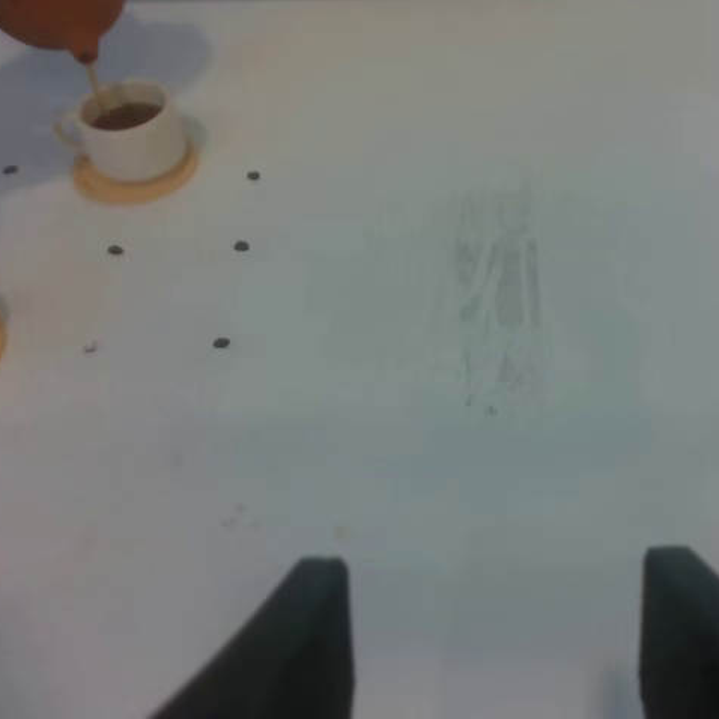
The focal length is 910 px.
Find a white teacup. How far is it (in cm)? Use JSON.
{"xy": [139, 154], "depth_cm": 51.9}
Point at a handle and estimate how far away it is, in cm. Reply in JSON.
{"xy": [75, 143], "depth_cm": 54.4}
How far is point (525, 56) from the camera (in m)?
0.624
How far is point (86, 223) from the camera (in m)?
0.525
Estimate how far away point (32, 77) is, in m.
0.620
